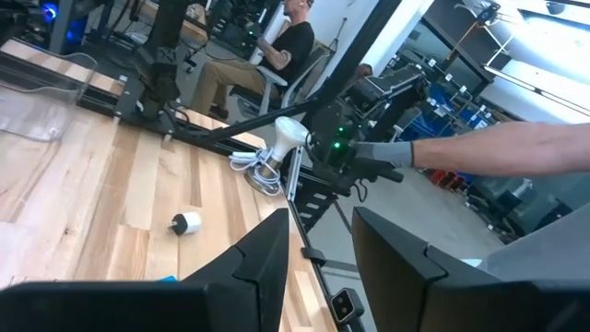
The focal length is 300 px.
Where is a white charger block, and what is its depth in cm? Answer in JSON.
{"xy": [185, 225], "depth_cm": 48.2}
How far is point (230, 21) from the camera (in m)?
2.687
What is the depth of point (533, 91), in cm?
453.6
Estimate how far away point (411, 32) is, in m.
4.788
